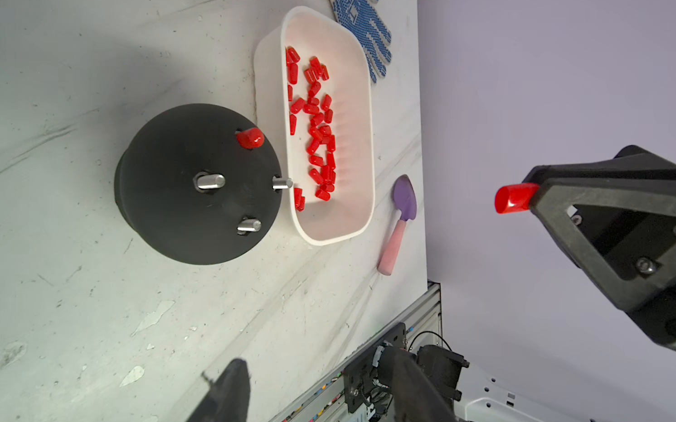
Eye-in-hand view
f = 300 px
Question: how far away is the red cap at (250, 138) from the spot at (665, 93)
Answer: About 69.9 cm.

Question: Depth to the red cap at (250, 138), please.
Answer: About 20.0 cm.

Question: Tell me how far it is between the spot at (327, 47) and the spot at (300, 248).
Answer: About 25.6 cm.

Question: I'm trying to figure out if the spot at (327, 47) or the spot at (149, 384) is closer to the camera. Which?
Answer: The spot at (149, 384).

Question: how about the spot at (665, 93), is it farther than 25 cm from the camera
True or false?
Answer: True.

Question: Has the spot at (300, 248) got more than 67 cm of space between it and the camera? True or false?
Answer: False.

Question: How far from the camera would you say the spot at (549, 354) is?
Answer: About 69.1 cm.

